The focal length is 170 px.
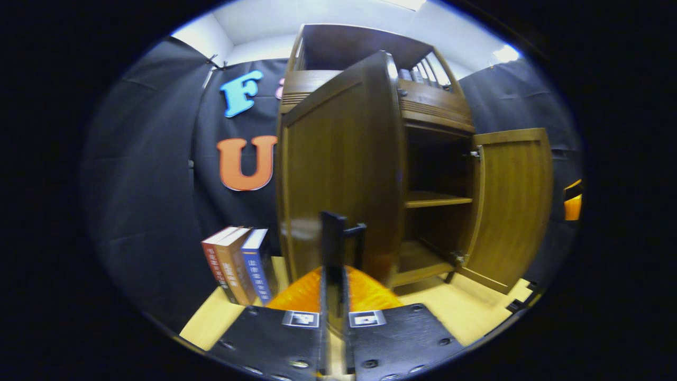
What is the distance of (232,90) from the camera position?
610 millimetres

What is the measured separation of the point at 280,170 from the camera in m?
0.314

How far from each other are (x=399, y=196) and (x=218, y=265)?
428 millimetres

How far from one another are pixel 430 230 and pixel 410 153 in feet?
1.242

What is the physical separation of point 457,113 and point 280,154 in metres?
0.473

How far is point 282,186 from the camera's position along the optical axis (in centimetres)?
31.8

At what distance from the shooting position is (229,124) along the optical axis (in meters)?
0.644

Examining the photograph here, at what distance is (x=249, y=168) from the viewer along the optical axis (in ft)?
2.318

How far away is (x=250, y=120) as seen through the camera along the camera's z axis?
679 millimetres

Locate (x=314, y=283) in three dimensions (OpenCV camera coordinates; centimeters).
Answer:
(-1.5, 7.0, 9.9)

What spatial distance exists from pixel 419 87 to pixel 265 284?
0.688m

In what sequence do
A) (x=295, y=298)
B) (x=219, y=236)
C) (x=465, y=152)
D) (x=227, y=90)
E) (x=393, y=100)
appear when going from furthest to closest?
(x=227, y=90), (x=465, y=152), (x=219, y=236), (x=393, y=100), (x=295, y=298)

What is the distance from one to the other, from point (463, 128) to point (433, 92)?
0.137m

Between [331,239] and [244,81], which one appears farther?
[244,81]

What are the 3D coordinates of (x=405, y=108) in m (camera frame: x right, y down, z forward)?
(0.156, -0.217, 0.318)

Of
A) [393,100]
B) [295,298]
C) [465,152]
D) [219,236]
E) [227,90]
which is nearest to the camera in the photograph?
[295,298]

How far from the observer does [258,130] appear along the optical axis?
69.9 centimetres

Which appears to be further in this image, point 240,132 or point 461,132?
point 240,132

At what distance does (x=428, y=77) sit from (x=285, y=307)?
33.81 inches

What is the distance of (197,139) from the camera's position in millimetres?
575

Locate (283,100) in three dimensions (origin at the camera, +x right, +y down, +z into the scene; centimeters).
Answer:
(-11.0, -21.6, 28.8)

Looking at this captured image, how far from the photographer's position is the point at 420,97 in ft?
1.047

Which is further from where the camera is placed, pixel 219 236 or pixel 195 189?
pixel 195 189
